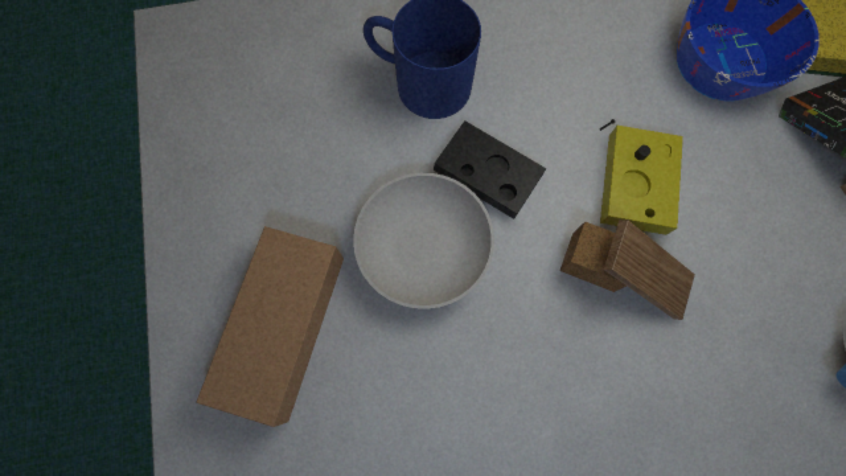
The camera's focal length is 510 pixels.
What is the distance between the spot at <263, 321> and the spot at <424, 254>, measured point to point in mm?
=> 167 millimeters
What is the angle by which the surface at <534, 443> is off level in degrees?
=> 0°
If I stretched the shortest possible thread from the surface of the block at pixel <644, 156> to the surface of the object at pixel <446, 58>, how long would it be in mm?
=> 157 millimeters
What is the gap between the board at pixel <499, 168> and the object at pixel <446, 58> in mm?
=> 19 millimeters
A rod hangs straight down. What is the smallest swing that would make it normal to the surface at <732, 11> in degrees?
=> 70°
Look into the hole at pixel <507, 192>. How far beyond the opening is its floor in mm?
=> 13 millimeters
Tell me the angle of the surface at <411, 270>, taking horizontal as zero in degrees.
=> 1°
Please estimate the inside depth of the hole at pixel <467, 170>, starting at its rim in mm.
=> 11 millimeters
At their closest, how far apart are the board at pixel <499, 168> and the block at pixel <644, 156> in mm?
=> 65 millimeters
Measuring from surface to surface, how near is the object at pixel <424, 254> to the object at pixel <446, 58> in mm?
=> 79 millimeters
